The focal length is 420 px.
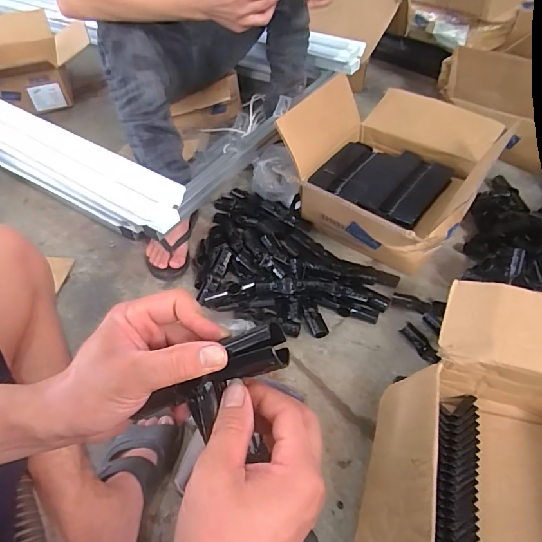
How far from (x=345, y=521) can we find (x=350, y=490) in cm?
4.3

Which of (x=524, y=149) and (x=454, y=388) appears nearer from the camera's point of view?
(x=454, y=388)

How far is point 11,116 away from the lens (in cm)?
108.7

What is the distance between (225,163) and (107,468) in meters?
0.651

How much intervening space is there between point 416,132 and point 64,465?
1014 mm

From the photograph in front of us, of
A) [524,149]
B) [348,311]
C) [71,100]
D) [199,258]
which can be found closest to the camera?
[348,311]

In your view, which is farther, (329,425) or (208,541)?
(329,425)

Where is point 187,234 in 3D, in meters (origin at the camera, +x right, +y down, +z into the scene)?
(-0.193, -0.084, 0.962)

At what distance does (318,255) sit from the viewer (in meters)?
0.913

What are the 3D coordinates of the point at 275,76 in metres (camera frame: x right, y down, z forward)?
(0.013, -0.526, 1.124)

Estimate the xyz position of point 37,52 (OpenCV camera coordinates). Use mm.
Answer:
(-893, -836, 1590)

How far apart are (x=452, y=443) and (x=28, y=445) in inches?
23.76

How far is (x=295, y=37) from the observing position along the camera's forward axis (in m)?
1.069

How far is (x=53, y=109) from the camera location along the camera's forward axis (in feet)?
4.719

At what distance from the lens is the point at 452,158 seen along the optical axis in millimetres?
1001

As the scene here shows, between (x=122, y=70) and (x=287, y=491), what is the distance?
0.847 m

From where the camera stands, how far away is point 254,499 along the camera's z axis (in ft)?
0.749

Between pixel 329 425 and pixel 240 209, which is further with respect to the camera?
pixel 240 209

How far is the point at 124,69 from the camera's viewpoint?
0.825 meters

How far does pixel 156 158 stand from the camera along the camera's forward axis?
90.9 centimetres

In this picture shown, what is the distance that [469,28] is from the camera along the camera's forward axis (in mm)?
1253

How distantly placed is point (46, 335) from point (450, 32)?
1.397 m

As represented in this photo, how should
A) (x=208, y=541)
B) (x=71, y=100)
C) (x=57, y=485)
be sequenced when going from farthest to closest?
(x=71, y=100)
(x=57, y=485)
(x=208, y=541)
